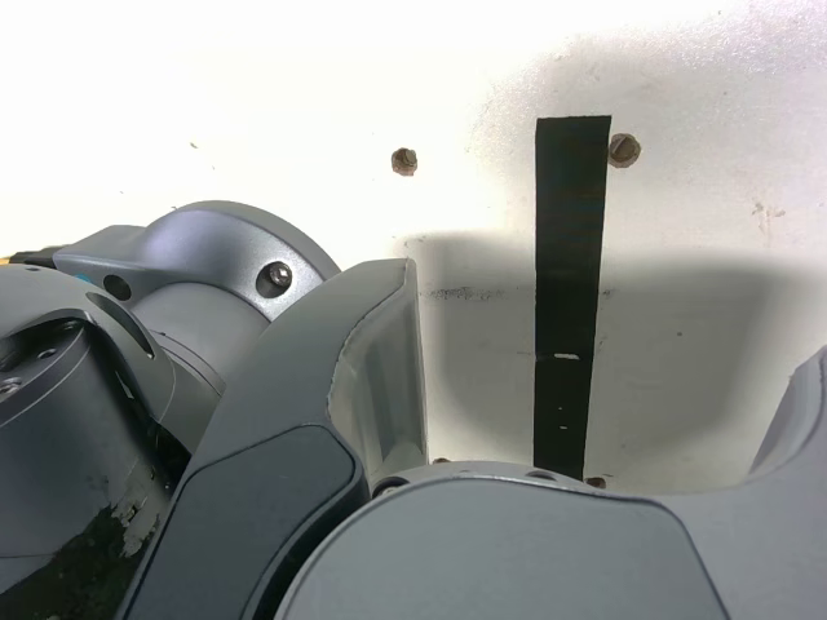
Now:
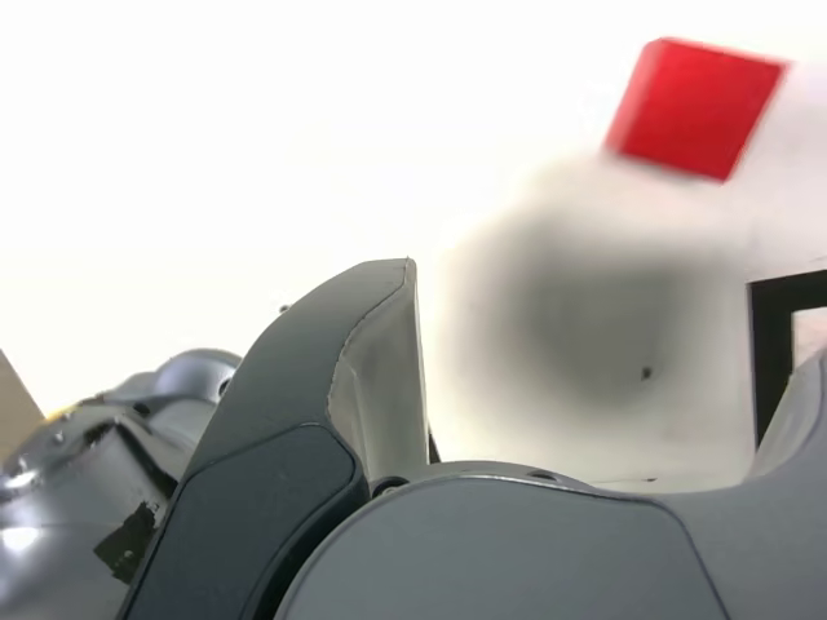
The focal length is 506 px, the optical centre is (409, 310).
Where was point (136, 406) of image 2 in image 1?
[108, 281]
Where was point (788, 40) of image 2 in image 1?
out of view
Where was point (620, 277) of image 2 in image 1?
out of view
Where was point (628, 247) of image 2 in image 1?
out of view
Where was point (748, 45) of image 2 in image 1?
out of view
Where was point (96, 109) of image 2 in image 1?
out of view
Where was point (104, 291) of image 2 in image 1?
[64, 62]
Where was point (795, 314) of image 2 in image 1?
out of view
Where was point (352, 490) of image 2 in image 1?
on the gripper
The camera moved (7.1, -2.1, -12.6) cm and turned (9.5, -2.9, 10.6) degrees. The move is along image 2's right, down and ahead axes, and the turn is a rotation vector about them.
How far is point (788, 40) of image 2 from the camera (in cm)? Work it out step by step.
Same point in image 1: out of view, so can't triangulate
Depth by eye ≈ 18.8 cm
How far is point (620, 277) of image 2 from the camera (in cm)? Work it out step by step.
Same point in image 1: out of view, so can't triangulate
Depth by eye ≈ 23.9 cm
